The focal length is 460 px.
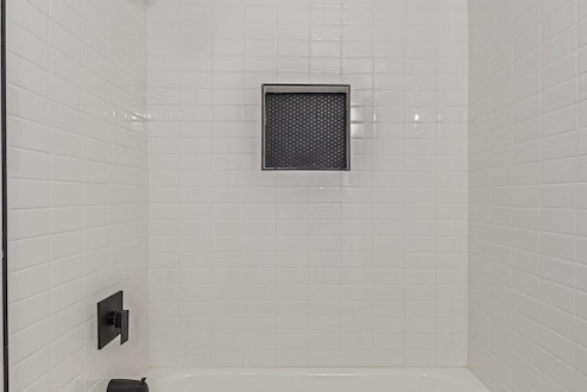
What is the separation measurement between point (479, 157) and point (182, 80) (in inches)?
48.4

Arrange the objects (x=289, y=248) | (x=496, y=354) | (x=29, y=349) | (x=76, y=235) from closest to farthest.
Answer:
(x=29, y=349)
(x=76, y=235)
(x=496, y=354)
(x=289, y=248)

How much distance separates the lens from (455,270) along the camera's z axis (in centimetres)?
191

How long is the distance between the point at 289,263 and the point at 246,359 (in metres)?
0.43

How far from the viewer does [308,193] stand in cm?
192

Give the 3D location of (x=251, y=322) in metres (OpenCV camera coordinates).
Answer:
(-0.17, 0.52, 1.92)

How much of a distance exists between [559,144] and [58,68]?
1335 millimetres

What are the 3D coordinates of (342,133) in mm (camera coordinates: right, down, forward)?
(205, -258, 1920)

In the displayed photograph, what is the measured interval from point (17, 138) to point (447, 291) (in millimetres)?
1602

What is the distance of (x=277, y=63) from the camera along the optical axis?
192 cm

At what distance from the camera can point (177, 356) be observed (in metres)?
1.92

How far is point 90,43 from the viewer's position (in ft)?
4.69

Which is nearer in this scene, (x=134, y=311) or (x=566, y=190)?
(x=566, y=190)

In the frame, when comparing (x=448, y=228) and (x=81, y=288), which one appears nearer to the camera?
(x=81, y=288)

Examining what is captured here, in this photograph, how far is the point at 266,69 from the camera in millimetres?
1919

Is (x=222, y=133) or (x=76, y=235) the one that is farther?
(x=222, y=133)

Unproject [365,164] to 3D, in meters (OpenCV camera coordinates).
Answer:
(0.30, -0.13, 1.91)

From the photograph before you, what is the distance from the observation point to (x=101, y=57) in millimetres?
1504

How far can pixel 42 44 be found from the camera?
45.4 inches

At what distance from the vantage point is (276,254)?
1.92 meters

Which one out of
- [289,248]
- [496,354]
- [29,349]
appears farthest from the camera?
[289,248]

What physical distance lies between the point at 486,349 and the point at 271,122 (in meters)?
1.21

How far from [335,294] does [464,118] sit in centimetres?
90
